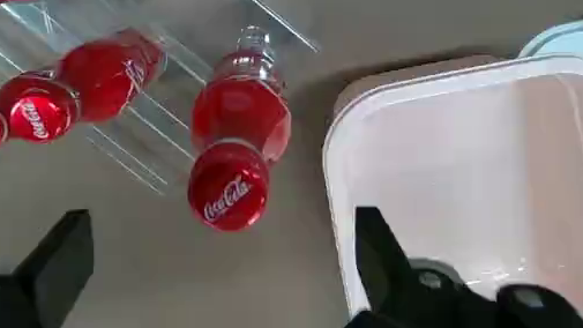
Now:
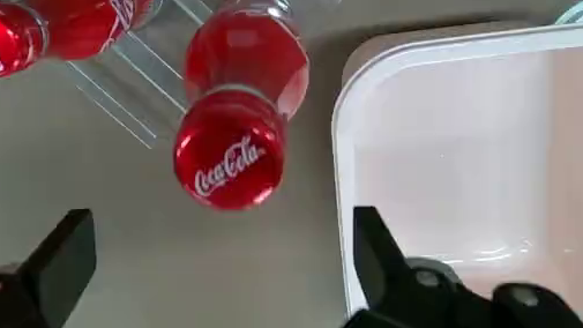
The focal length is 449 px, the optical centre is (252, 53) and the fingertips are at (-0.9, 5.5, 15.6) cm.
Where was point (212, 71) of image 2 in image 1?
[213, 128]
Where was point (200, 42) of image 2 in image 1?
[203, 102]
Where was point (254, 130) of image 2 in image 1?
[244, 171]
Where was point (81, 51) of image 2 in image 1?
[105, 114]
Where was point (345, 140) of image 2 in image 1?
[336, 173]
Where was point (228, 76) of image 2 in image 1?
[224, 132]
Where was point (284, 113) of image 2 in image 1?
[269, 158]
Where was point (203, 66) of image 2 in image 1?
[206, 123]
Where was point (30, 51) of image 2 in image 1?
[68, 119]
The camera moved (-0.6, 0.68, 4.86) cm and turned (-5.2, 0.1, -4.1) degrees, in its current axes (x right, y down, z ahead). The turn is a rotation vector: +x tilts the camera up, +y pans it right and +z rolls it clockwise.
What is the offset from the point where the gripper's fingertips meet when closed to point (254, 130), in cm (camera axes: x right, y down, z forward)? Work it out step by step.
In image 1: (244, 171)
Lens distortion: small
Without the rotation = (244, 171) rotated by (5.2, -0.1, 4.1) degrees = (237, 127)
Parallax in x = 237 - 254 = -17 px
Pixels from centre = 237 - 252 = -15 px
Depth = (focal length × move right - pixels from centre × move ahead) / parallax = (449 × (-0.6) - (-15) × 4.86) / (-17) = (-269.4 - (-72.9)) / (-17) = -196.5 / (-17) = 11.6 cm
Right of the camera = (x - centre x) × depth / focal length = (254 - 252) × 11.6 / 449 = 0.1 cm
Down from the camera = (y - centre y) × depth / focal length = (130 - 53) × 11.6 / 449 = 2.0 cm
Offset = (right, down, depth) - fingertips = (0.1, 2.0, 11.6) - (-0.9, 5.5, 15.6) = (1.0, -3.5, -4.0) cm
Between the fingers? no
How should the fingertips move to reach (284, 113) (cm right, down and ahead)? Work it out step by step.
In image 1: (269, 158)
Lens distortion: small
Without the rotation = (269, 158) rotated by (5.2, -0.1, 4.1) degrees = (262, 117)
Parallax in x = 262 - 284 = -22 px
Pixels from centre = 262 - 252 = 10 px
Depth = (focal length × move right - pixels from centre × move ahead) / parallax = (449 × (-0.6) - 10 × 4.86) / (-22) = (-269.4 - 48.6) / (-22) = -318 / (-22) = 14.5 cm
Right of the camera = (x - centre x) × depth / focal length = (284 - 252) × 14.5 / 449 = 1.0 cm
Down from the camera = (y - centre y) × depth / focal length = (113 - 53) × 14.5 / 449 = 1.9 cm
Offset = (right, down, depth) - fingertips = (1.0, 1.9, 14.5) - (-0.9, 5.5, 15.6) = (1.9, -3.6, -1.1) cm
Between the fingers? no
